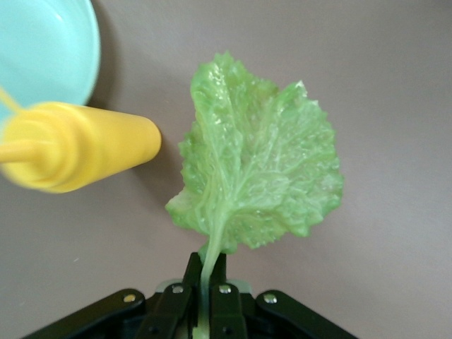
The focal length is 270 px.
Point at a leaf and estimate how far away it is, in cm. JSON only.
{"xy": [258, 162], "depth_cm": 14.9}
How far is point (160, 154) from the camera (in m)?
0.28
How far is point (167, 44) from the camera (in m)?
0.27
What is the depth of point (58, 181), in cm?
12.9
